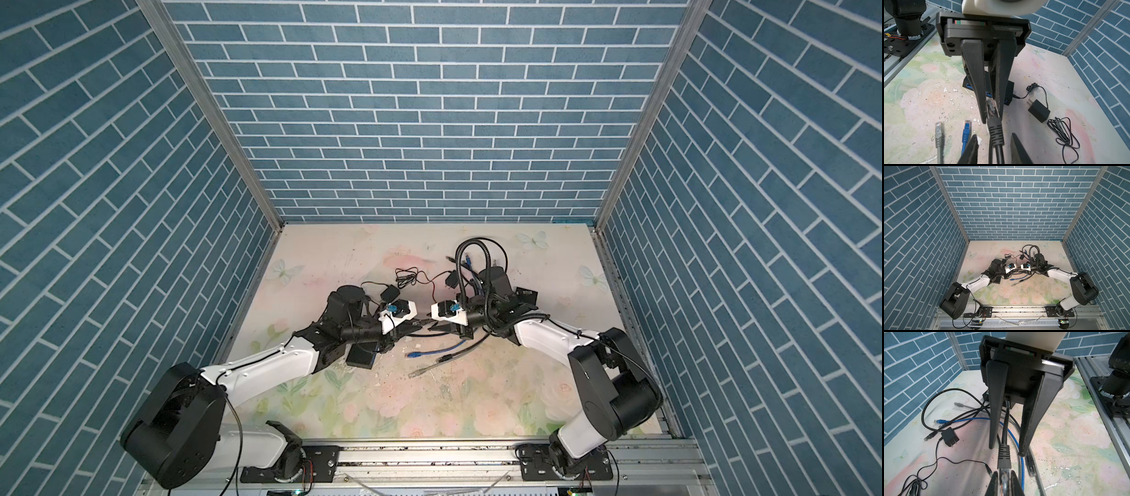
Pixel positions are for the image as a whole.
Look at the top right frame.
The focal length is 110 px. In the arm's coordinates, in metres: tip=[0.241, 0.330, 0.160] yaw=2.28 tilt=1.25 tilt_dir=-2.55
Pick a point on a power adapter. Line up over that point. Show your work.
Power adapter: at (1039, 110)
Spot straight below the gripper: (991, 139)
Offset right in the image ≈ 0.177 m
Offset up in the image ≈ 0.113 m
Image right, in the arm's axes = (cos(yaw), sin(yaw)) = (cos(2.28), sin(2.28)) = (-0.651, 0.759)
Image up, in the arm's axes = (-sin(yaw), cos(yaw)) = (-0.759, -0.651)
Move = offset right · image right + offset up · image up = 0.177 · (-0.651, 0.759) + 0.113 · (-0.759, -0.651) = (-0.201, 0.061) m
New position = tip + move = (0.241, 0.330) + (-0.201, 0.061) = (0.040, 0.391) m
Length of the move = √((-0.201)² + 0.061²) = 0.210 m
Lined up before moving (within 0.02 m)? 0.210 ≥ 0.02, so no
